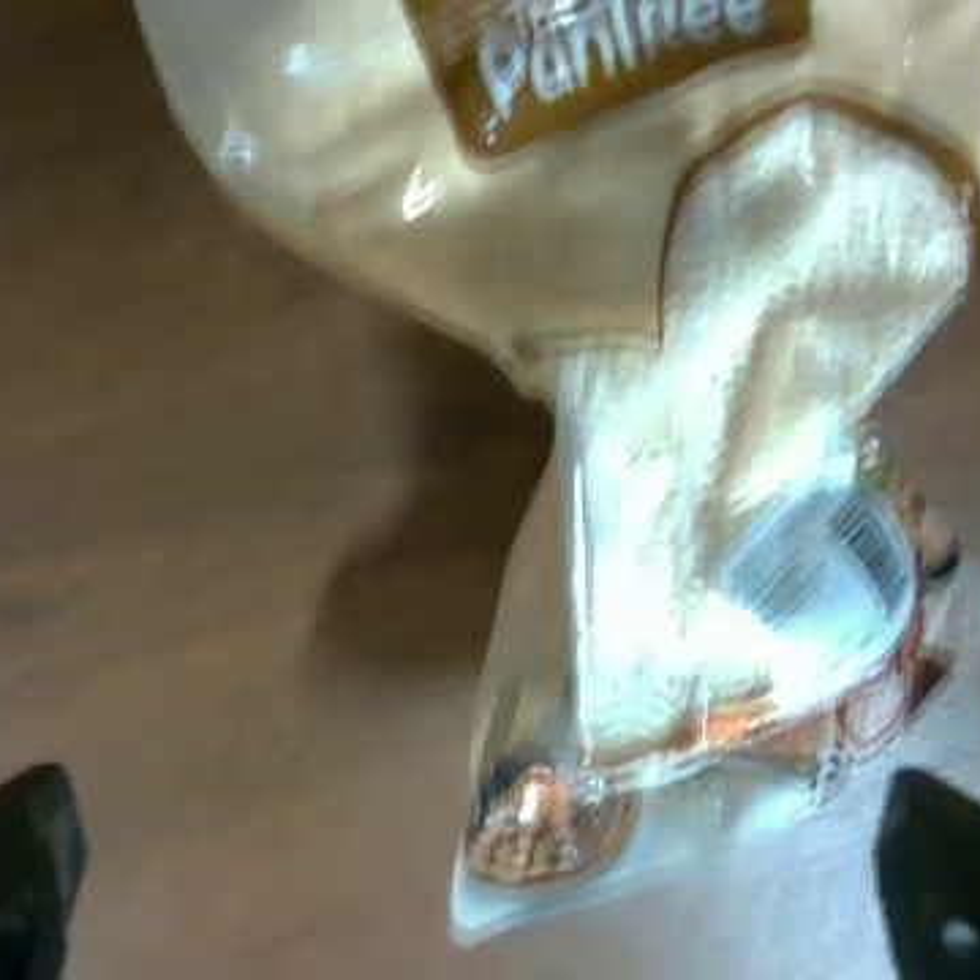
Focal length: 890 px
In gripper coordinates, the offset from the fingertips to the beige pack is 1.2 in to the right, 2.2 in up and 3.7 in forward.
